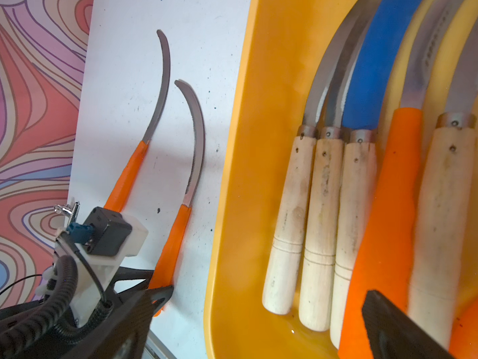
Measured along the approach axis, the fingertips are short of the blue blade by 114 mm.
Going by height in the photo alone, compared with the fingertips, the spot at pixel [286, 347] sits lower.
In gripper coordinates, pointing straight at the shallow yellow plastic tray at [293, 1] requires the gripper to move up.
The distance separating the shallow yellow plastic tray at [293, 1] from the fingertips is 195 mm.
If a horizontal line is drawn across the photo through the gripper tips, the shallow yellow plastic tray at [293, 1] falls above it.
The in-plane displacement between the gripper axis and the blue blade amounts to 85 mm right and 84 mm up.
